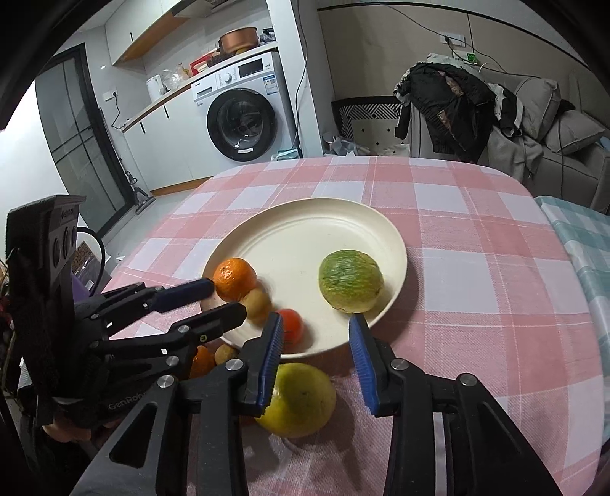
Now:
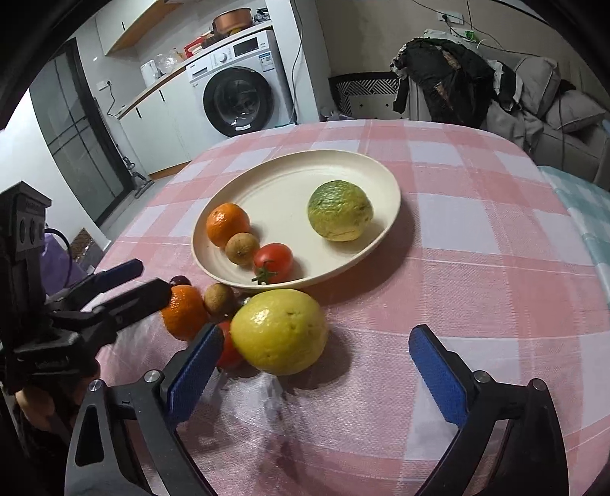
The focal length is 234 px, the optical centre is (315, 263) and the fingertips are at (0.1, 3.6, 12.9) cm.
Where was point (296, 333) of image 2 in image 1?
[310, 409]
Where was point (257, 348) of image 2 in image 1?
[275, 420]
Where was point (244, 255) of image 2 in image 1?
[254, 317]
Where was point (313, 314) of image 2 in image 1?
[324, 391]
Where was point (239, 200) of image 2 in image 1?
[245, 247]
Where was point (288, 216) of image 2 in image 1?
[297, 272]
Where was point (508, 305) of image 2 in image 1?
[502, 365]
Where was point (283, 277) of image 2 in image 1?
[294, 345]
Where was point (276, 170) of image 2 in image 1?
[283, 216]
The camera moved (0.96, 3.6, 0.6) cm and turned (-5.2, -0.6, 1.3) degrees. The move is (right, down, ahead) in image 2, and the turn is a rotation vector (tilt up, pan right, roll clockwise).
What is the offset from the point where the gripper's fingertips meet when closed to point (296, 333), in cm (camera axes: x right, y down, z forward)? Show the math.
Same point in image 1: (310, 409)
Lens distortion: too large to triangulate
Depth by eye ≈ 11.4 cm
Right of the camera = (x - centre x) · depth / focal length = (296 - 315) · 11.4 / 234 = -0.9 cm
Down from the camera = (y - centre y) · depth / focal length = (333 - 263) · 11.4 / 234 = 3.4 cm
From the fingertips = (right, down, depth) - fingertips = (-0.9, 3.4, 11.4) - (0.1, 3.6, 12.9) = (-1.0, -0.2, -1.5) cm
Would the fingertips close on that exact spot? yes
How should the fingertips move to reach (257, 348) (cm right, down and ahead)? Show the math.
Same point in image 1: (275, 420)
Lens distortion: too large to triangulate
Depth by eye ≈ 11.3 cm
Right of the camera ≈ -3.0 cm
Down from the camera ≈ 4.4 cm
From the fingertips = (right, down, depth) - fingertips = (-3.0, 4.4, 11.3) - (0.1, 3.6, 12.9) = (-3.1, 0.8, -1.6) cm
Would the fingertips close on that exact spot? maybe
